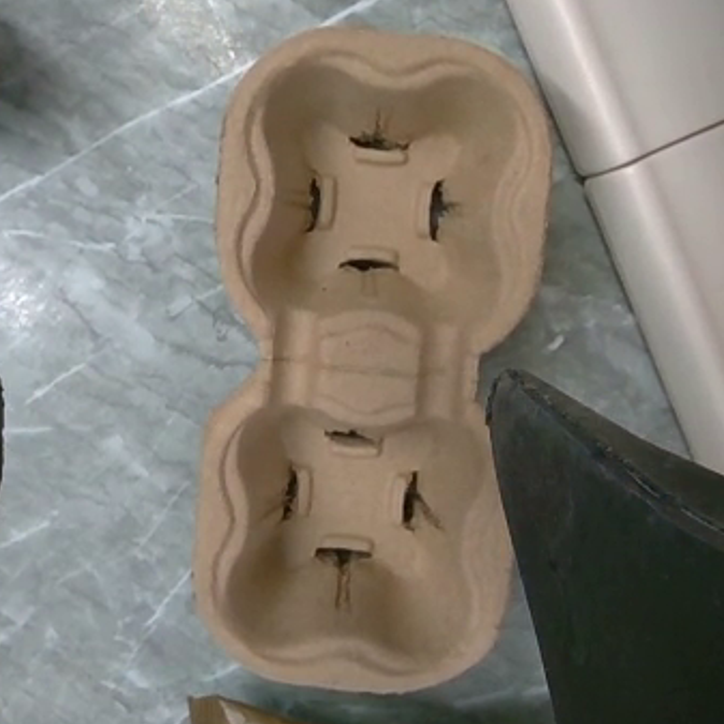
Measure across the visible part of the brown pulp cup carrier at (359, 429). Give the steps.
Actual size ~ 21.2 cm
Endpoints: (335, 685), (397, 35)
Size in pixels = sqrt((397 - 335)**2 + (685 - 35)**2) = 653 px
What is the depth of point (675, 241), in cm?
30.2
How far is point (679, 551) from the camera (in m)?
0.08
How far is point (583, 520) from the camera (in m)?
0.10
